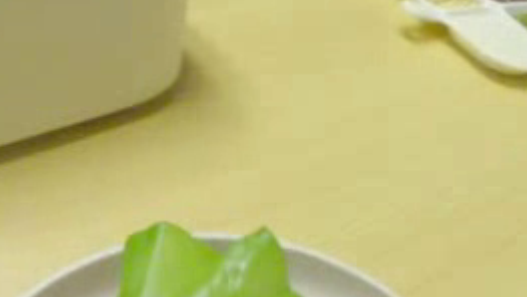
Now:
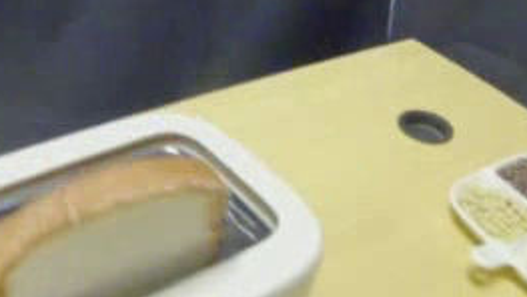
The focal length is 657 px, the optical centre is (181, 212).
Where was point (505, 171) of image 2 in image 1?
out of view
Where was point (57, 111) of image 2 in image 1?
out of view
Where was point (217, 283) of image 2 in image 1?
out of view
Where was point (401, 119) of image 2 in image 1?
out of view
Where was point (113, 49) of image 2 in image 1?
out of view
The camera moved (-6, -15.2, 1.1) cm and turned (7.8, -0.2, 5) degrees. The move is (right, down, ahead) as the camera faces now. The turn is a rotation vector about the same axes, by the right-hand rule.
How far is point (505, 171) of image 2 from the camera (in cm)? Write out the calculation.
Match in image 1: out of view, so can't triangulate
Estimated depth ≈ 51.9 cm
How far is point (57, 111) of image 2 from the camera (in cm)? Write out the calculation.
Match in image 1: out of view, so can't triangulate
Estimated depth ≈ 83.5 cm
